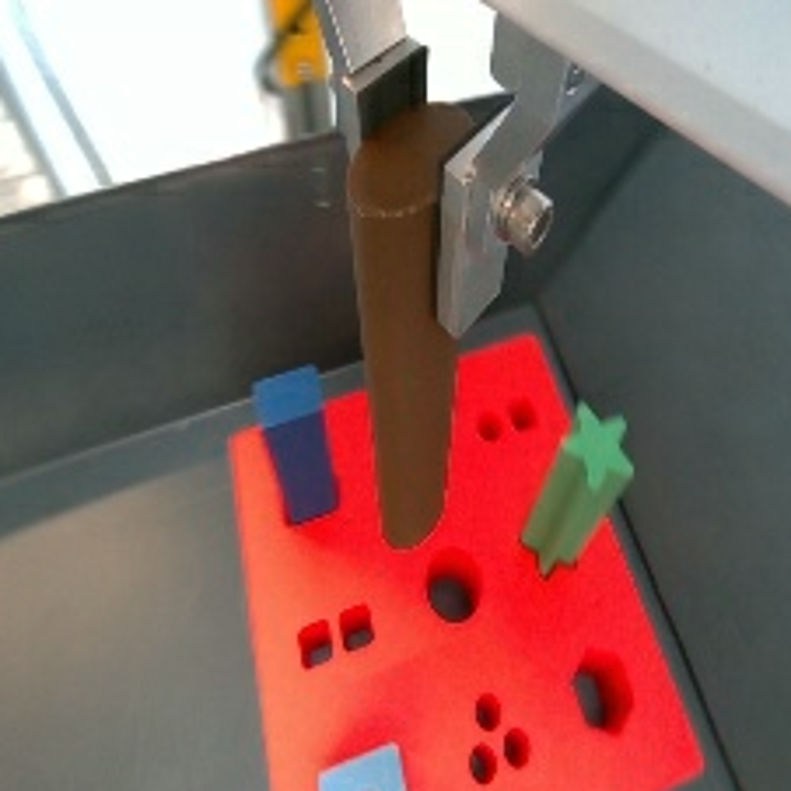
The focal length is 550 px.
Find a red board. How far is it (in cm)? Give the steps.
Pixel: (351, 649)
Opposite edges: (261, 678), (620, 558)
Span in the image = √((620 − 261)² + (678 − 558)²) = 379 px
Real span ≈ 22.6 cm
Depth = focal length × real span ÷ span in the image = 550 × 22.6 ÷ 379 = 32.8 cm
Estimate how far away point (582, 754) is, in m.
0.300
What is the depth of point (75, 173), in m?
0.386
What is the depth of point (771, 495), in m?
0.341
